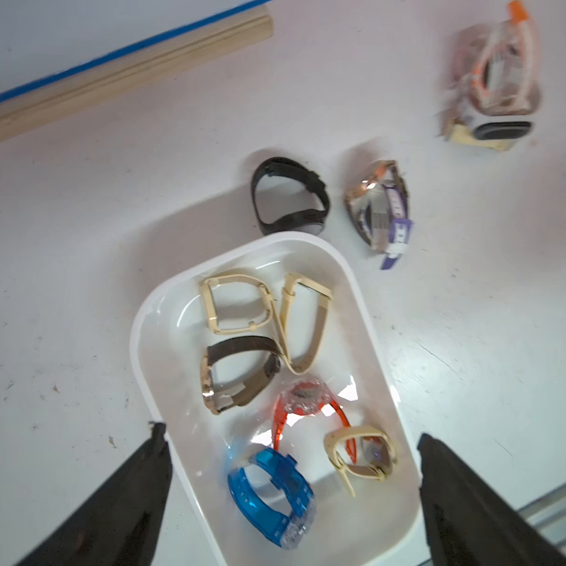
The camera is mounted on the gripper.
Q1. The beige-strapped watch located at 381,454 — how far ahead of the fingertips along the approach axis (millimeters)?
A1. 123 millimeters.

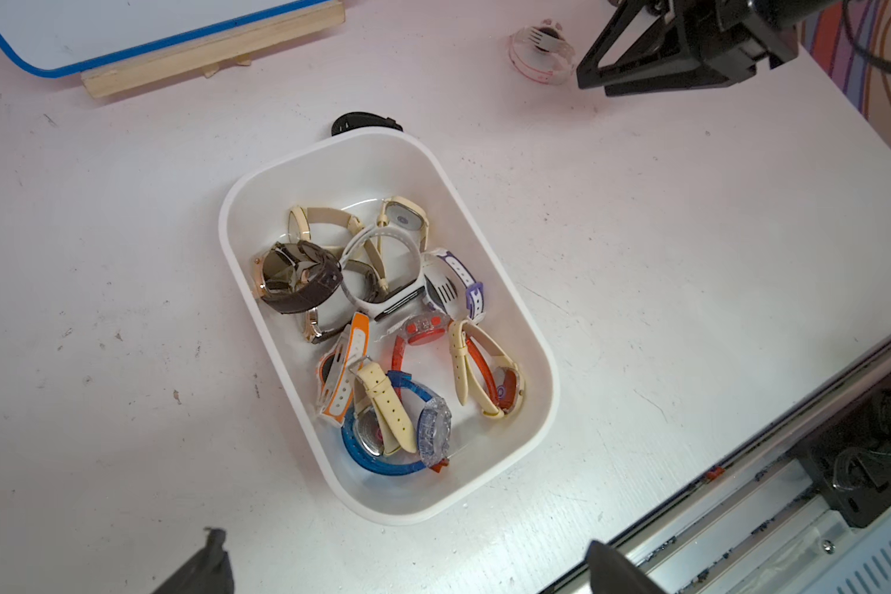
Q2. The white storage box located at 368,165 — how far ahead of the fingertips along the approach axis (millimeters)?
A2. 282 millimeters.

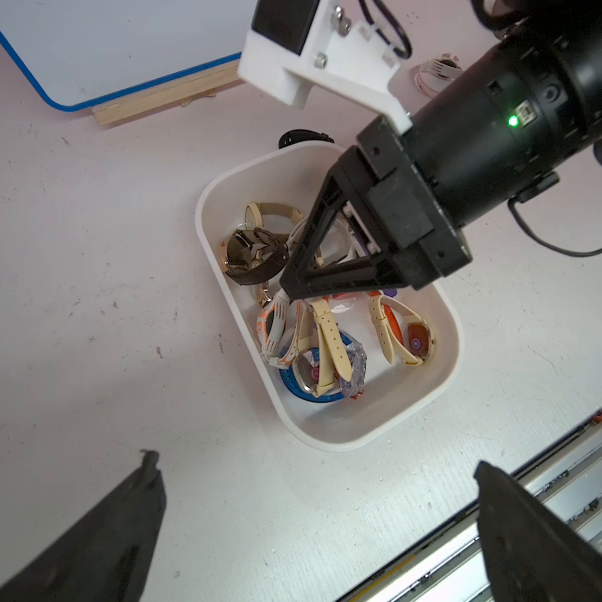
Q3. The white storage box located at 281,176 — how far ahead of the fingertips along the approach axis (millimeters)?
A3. 287 millimeters.

